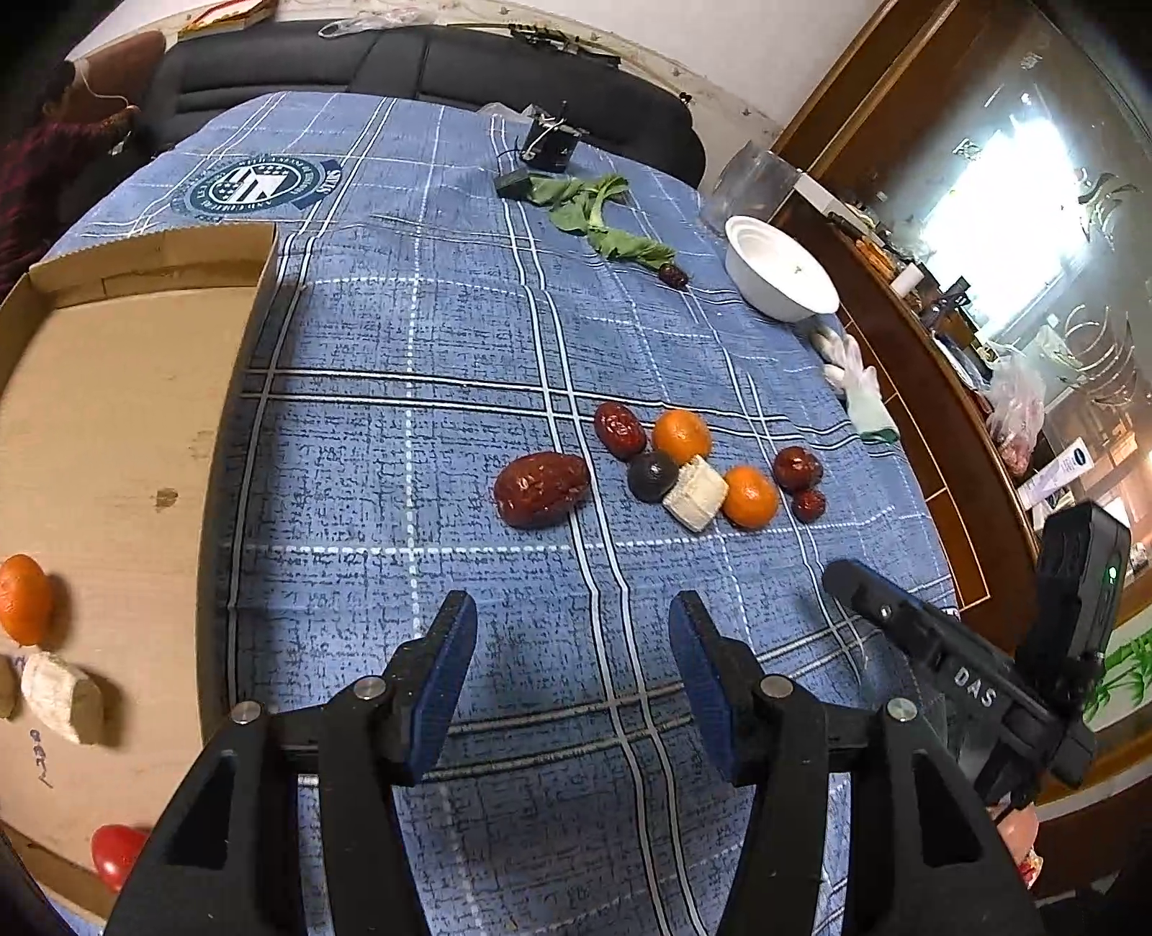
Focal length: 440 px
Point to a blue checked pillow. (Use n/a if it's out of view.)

n/a

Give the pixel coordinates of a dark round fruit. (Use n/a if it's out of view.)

(651, 476)

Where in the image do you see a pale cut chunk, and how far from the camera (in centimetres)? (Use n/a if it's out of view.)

(696, 492), 20 centimeters

